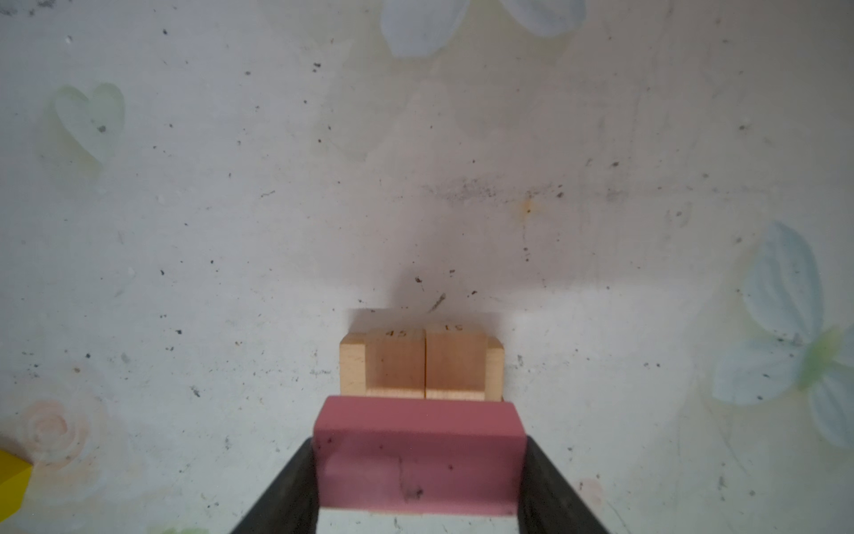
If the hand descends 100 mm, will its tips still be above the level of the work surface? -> No.
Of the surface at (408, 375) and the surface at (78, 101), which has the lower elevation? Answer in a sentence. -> It's the surface at (78, 101).
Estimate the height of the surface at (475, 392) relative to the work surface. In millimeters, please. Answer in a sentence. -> It's 29 mm up.
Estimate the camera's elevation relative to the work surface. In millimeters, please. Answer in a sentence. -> The camera is at 145 mm.
